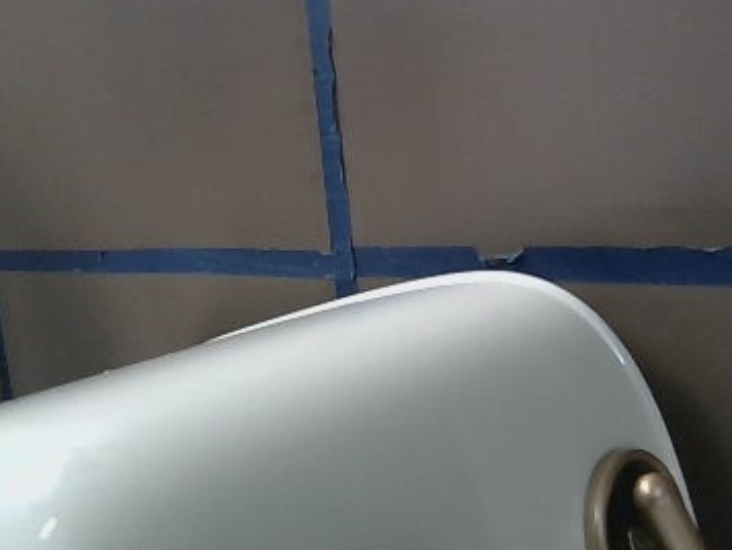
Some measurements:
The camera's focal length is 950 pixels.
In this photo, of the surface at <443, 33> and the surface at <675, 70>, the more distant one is the surface at <443, 33>.
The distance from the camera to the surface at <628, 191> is 24 cm.
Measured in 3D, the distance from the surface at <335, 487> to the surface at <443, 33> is 15 cm.
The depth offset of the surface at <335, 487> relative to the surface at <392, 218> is -13 cm.
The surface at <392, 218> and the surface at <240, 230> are 7 cm apart.
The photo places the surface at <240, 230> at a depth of 35 cm.
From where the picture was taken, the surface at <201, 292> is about 37 cm away.
